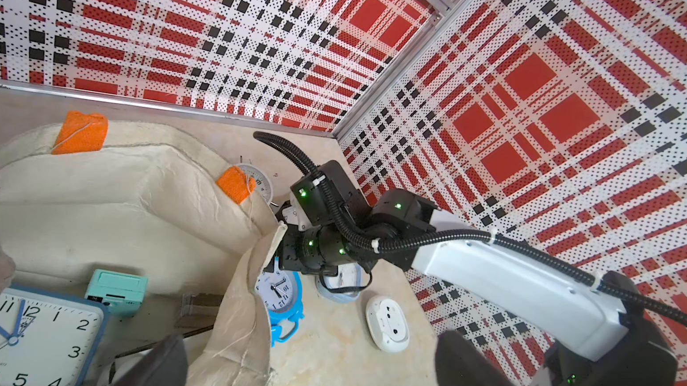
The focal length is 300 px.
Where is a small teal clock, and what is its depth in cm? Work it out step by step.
Position in the image: (117, 290)
Endpoints: (111, 313), (119, 272)
Size in the image = √((119 - 111)² + (313 - 272)²) = 42 px
Physical size ≈ 5.3 cm
Distance = focal length · physical size / size in the image = 300 · 5.3 / 42 = 37.9 cm
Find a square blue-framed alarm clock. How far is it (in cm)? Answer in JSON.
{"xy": [15, 345], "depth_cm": 30.3}
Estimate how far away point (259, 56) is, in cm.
68.0
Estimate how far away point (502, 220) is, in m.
0.683
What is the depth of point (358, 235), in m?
0.338
